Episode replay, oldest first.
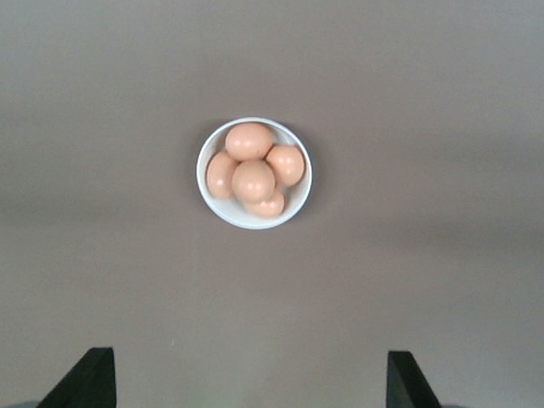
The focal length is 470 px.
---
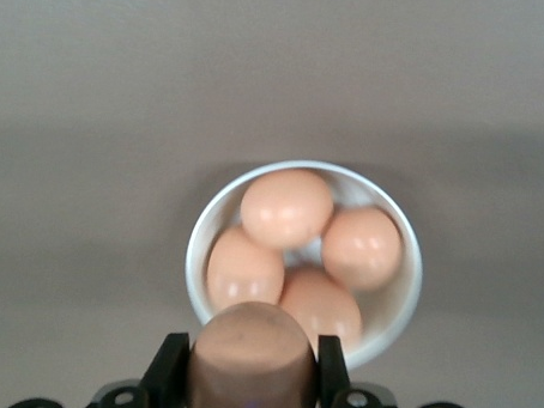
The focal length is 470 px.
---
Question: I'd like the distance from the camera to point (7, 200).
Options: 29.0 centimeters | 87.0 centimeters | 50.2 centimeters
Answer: 29.0 centimeters

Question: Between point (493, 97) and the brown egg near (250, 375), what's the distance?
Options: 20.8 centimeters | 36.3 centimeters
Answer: 20.8 centimeters

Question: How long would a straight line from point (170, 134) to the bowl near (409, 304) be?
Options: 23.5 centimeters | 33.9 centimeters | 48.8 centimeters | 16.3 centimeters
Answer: 16.3 centimeters

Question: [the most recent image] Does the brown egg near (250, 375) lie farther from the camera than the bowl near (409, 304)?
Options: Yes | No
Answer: No

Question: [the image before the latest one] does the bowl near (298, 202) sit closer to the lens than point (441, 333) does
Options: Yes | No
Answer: Yes

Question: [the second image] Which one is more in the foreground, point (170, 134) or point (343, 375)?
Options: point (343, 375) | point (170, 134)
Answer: point (343, 375)

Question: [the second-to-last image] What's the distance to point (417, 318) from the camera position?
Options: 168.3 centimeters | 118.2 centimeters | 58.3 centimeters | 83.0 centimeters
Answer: 58.3 centimeters

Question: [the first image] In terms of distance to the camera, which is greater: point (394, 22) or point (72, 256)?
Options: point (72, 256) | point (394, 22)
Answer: point (72, 256)

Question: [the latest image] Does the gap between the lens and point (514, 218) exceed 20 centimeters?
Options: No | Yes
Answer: Yes

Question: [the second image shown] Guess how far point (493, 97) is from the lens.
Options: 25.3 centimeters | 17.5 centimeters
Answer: 25.3 centimeters

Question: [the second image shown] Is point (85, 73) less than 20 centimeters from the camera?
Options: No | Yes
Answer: No

